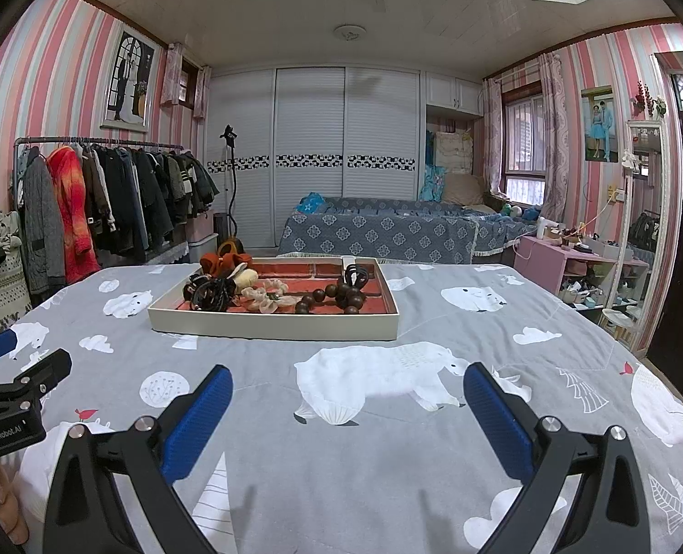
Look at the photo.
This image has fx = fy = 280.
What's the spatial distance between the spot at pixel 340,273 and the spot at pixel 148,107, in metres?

2.872

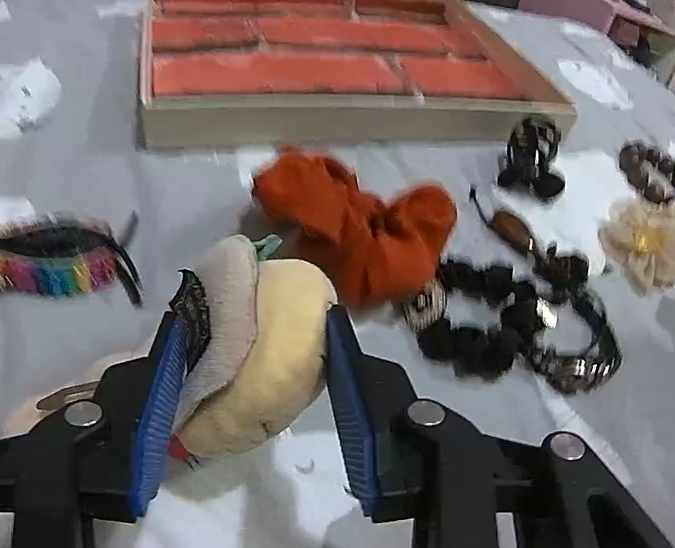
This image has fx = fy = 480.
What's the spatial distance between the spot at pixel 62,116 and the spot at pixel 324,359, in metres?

0.256

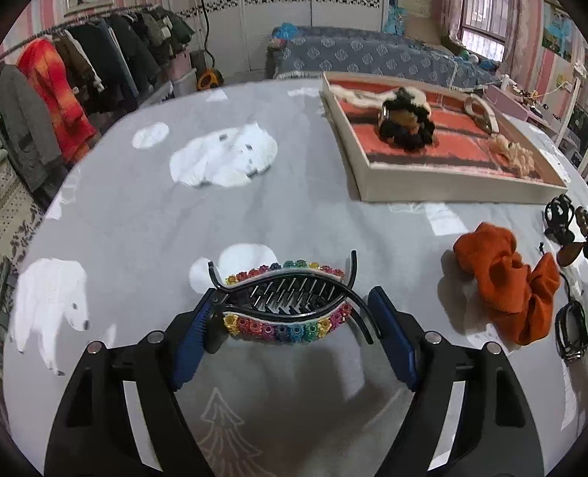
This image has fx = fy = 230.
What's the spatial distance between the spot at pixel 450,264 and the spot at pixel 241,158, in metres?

0.195

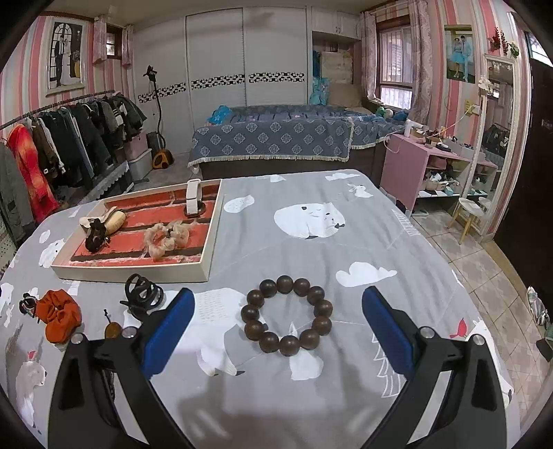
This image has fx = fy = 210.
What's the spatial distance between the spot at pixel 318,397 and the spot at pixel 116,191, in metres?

2.630

